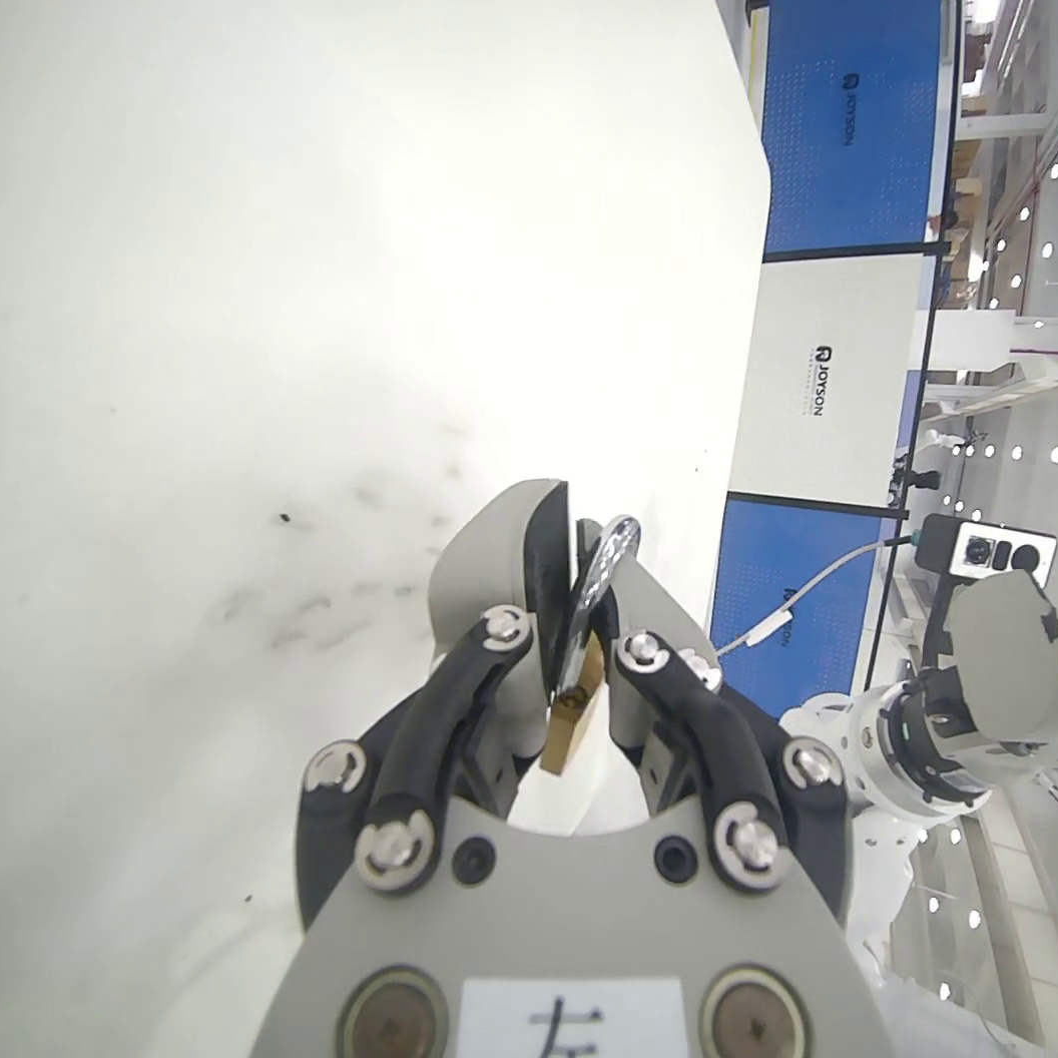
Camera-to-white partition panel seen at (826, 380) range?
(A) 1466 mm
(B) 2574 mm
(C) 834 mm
B
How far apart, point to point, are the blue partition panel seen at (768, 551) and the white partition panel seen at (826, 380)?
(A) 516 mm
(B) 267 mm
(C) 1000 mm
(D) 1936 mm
C
